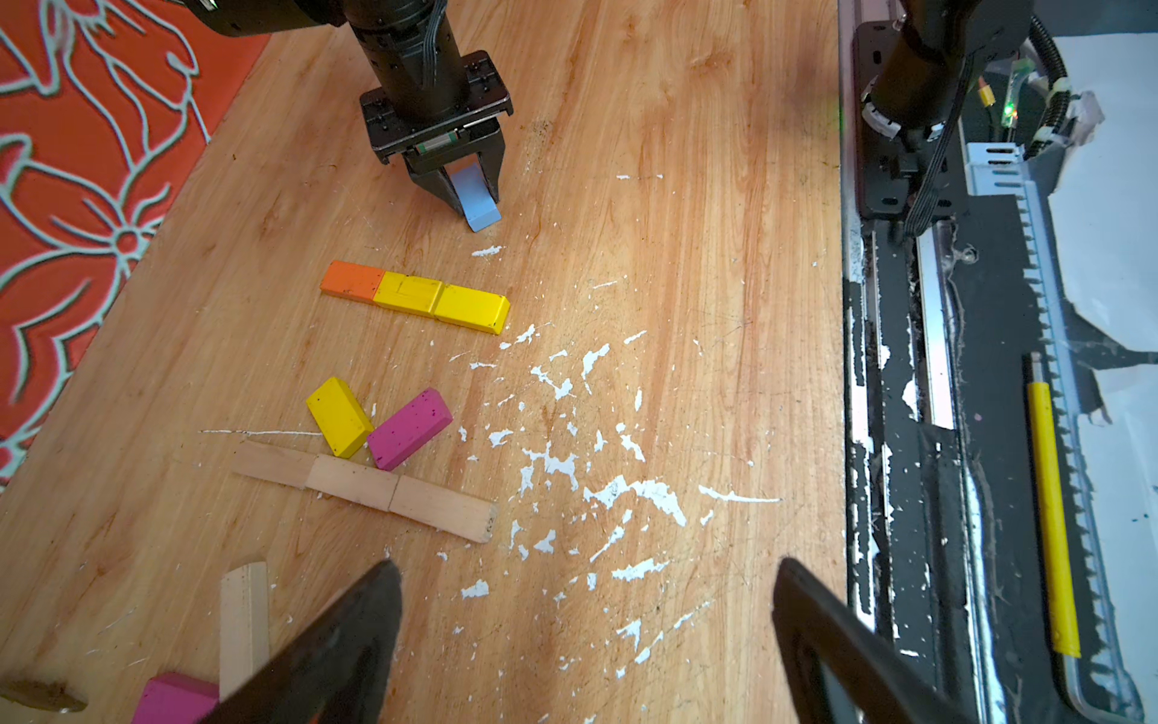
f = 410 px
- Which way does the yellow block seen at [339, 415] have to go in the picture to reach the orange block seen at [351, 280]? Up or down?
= up
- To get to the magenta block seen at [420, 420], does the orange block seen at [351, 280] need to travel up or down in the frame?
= down
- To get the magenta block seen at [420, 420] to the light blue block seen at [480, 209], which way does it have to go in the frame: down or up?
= up
